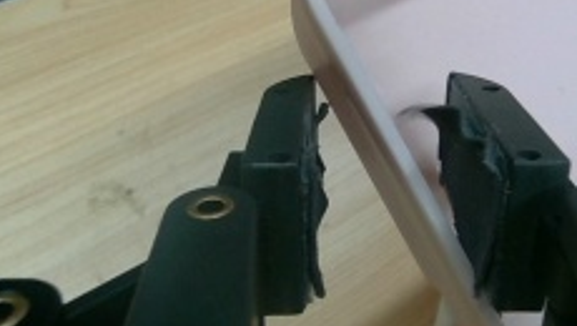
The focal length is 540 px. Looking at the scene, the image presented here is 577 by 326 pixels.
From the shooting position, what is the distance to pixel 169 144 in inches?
10.03

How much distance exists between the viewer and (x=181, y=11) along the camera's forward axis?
292 millimetres

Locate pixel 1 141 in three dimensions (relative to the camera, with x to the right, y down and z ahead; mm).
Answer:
(-125, -10, 250)

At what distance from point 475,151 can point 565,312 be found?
29 millimetres

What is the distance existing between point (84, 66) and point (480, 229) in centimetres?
23.3

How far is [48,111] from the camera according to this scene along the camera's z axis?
0.848 ft

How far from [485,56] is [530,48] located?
0.051 feet

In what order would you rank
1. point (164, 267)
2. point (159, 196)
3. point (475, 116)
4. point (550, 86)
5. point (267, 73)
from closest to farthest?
point (164, 267) → point (475, 116) → point (550, 86) → point (159, 196) → point (267, 73)

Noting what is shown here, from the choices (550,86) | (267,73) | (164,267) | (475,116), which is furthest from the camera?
(267,73)

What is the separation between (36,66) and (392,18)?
7.50 inches

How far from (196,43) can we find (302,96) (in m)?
0.19

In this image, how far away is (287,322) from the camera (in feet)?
0.73

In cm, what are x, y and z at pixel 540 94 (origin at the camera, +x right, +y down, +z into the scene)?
(7.4, -2.0, 15.2)

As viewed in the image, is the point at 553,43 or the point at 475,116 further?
the point at 553,43

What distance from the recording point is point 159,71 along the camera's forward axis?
273 millimetres

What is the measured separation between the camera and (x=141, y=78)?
27.1 centimetres

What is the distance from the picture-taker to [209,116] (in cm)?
26.4

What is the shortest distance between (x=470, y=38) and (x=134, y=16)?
0.637 feet

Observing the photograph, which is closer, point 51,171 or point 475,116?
point 475,116

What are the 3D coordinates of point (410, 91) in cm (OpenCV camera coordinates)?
(3.2, -1.9, 14.1)

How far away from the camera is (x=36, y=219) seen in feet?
0.77

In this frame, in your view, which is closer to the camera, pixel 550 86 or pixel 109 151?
pixel 550 86

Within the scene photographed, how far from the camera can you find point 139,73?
27.2cm
